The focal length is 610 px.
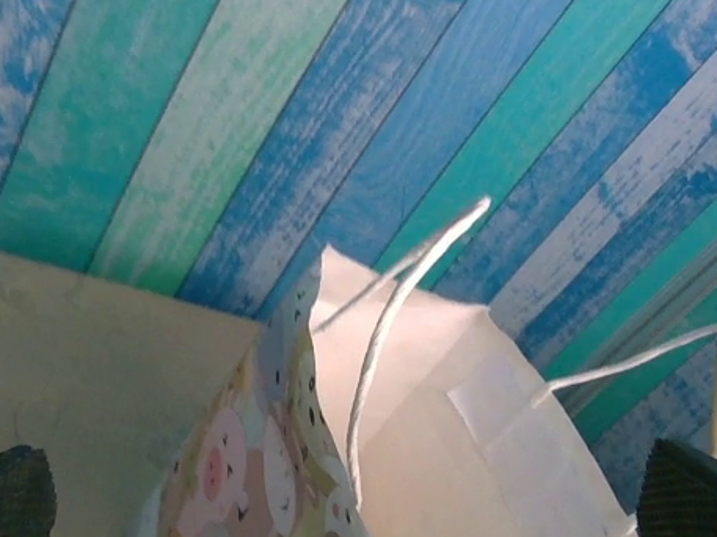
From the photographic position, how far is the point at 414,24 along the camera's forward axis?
54.5 centimetres

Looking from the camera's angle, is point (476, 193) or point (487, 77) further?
point (476, 193)

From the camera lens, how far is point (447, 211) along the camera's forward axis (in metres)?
0.693

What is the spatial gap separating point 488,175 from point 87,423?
46.7cm

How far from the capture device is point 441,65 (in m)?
0.578

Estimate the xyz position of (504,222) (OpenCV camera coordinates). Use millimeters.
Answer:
(172, -55, 729)

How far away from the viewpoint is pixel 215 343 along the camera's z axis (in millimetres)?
616

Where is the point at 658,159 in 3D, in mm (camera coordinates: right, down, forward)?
(357, -130, 734)

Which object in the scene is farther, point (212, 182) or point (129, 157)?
point (212, 182)

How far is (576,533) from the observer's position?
27.1 centimetres

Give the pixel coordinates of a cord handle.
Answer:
(375,336)

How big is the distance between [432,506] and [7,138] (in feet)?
1.442

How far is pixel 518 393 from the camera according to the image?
1.045 ft

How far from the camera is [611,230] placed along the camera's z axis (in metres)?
0.789

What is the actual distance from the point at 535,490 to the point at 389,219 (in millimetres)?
417

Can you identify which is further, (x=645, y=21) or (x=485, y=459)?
(x=645, y=21)

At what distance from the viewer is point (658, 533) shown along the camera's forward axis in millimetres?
91

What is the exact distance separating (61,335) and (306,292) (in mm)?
336
